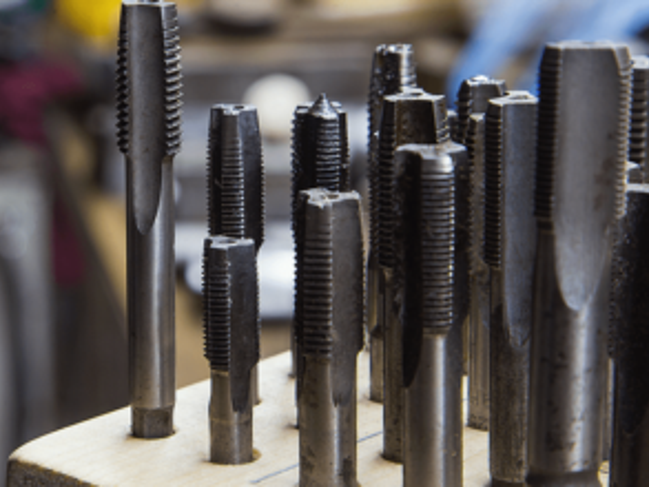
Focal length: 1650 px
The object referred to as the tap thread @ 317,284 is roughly 2.4 cm long.
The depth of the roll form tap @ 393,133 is 27.4 cm.
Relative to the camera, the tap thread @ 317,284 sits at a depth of 27.0 cm.
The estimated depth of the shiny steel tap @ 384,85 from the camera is 30.6 cm.
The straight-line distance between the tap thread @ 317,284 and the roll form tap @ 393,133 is 2.8 cm.
